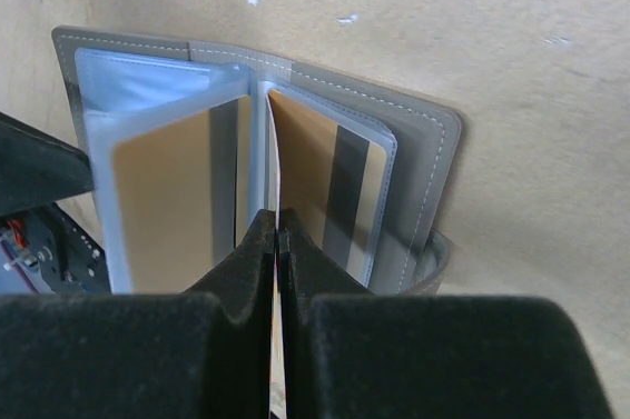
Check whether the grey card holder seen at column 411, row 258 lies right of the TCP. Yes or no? Yes
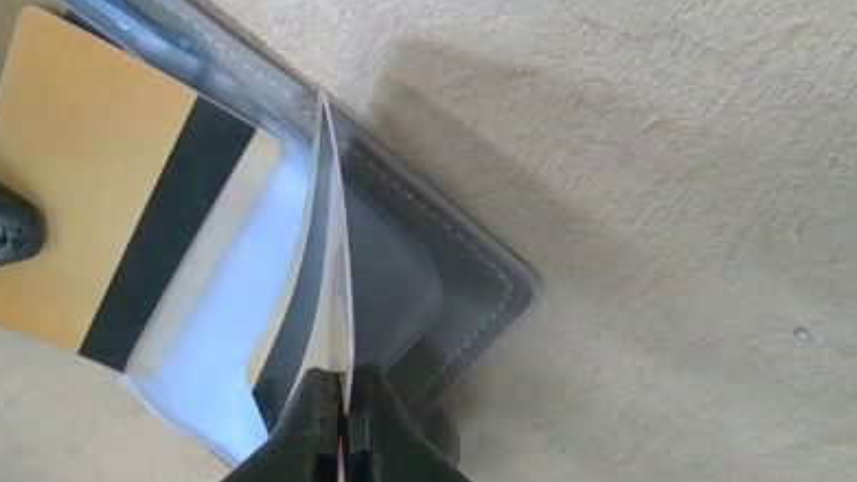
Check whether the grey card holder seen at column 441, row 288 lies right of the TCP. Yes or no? Yes
